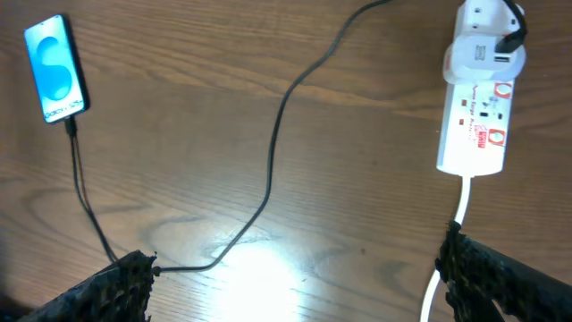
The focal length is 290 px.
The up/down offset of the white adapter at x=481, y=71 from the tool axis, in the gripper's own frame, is 3.1 centimetres up.
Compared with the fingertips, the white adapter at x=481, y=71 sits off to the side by 20.4 centimetres to the right.
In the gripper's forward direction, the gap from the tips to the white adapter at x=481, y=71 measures 24.0 centimetres.
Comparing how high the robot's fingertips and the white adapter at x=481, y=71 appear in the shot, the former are lower.
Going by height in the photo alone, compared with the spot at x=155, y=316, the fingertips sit higher.
